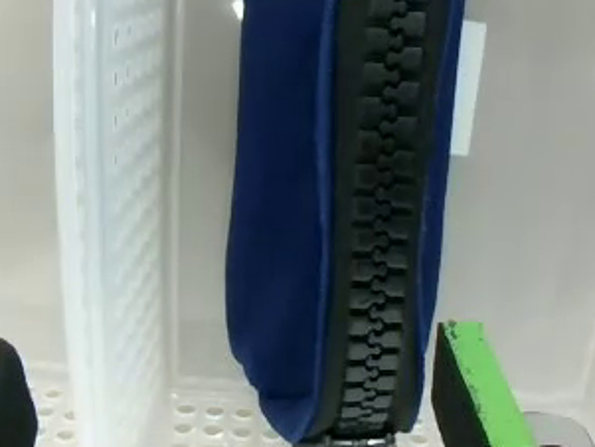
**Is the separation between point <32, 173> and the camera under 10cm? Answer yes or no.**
no

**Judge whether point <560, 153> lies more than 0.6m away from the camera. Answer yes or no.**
no

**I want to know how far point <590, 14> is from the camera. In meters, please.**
0.25m

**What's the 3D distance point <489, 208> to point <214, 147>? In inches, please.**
4in

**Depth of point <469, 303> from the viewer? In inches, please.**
12in

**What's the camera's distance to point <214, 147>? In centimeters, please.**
28cm

